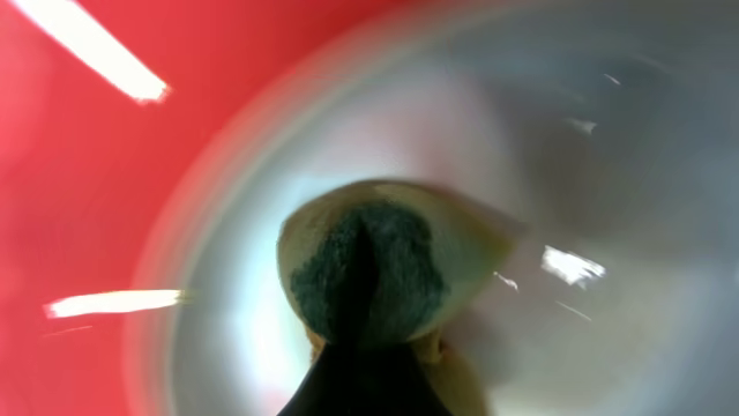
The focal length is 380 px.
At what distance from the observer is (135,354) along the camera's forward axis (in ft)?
0.334

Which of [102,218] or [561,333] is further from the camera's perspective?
[561,333]

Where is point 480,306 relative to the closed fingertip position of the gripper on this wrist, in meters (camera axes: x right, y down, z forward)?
(0.033, -0.005, 0.014)

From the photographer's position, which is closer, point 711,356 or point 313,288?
point 313,288

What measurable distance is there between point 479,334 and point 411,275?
0.125ft

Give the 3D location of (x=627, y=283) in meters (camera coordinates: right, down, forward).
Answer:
(0.075, 0.022, 0.109)

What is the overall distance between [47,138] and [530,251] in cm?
11.9

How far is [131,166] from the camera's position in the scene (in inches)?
3.26

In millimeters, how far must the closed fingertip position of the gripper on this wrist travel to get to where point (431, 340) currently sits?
19

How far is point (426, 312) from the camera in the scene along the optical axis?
9.3 cm

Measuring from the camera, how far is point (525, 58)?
0.273ft

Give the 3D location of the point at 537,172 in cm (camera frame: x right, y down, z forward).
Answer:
(4.3, -0.9, 9.5)

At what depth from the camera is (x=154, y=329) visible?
0.099 m

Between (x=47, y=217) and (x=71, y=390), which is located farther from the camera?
(x=71, y=390)

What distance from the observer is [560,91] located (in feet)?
0.288

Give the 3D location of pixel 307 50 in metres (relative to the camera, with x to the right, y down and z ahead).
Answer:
(-0.013, -0.033, 0.078)

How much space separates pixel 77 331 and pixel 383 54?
0.105 metres

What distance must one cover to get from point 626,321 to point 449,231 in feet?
0.218

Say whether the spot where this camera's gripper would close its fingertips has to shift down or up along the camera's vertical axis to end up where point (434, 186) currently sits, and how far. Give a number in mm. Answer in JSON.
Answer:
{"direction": "up", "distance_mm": 39}

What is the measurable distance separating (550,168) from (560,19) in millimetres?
34

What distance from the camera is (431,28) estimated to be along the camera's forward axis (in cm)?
7.9

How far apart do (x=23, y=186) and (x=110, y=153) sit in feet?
0.069

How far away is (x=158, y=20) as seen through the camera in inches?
2.85

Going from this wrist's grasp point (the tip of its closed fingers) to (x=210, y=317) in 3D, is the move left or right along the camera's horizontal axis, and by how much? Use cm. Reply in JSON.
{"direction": "left", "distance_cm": 4.2}

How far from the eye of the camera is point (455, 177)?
0.306 feet
